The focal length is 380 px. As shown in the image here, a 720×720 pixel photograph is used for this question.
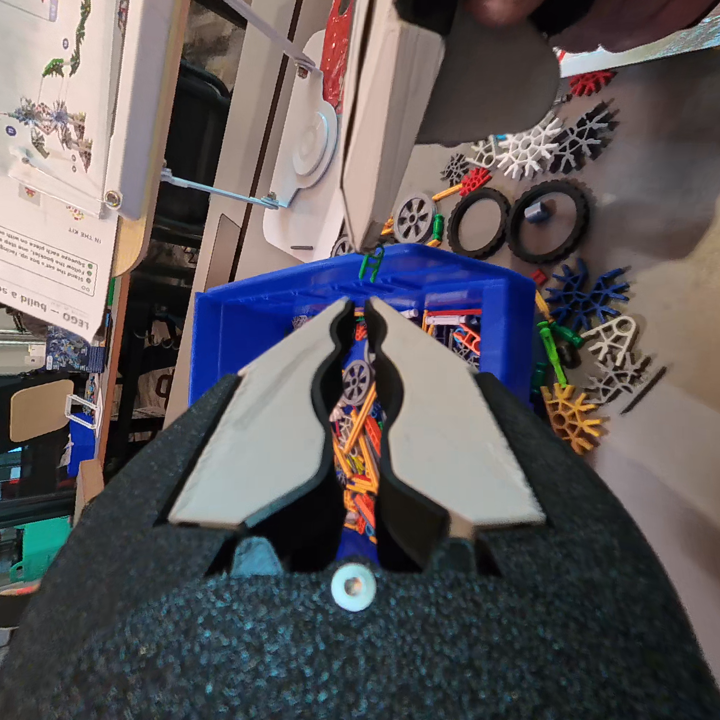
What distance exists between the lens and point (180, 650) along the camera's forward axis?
4.7 cm

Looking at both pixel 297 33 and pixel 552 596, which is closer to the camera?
pixel 552 596

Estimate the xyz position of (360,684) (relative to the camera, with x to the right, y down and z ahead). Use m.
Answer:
(0.000, 0.036, 0.045)

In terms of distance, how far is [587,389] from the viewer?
19.4 cm

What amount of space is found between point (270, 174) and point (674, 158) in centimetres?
42.3

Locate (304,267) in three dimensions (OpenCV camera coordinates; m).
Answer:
(-0.032, -0.053, 0.212)

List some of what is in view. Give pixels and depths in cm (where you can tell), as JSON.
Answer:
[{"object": "green connector", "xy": [372, 265]}, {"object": "instruction sheet", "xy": [5, 85], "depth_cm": 26.9}]

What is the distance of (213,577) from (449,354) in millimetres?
72

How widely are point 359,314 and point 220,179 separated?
456mm

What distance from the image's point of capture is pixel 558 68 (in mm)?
109

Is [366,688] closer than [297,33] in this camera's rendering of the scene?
Yes

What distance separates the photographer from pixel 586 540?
0.202ft

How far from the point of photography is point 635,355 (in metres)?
0.181

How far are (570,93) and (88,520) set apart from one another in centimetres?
27.2

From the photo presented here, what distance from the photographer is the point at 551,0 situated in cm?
9.2

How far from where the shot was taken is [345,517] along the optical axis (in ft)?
1.081

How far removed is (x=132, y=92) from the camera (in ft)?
0.808
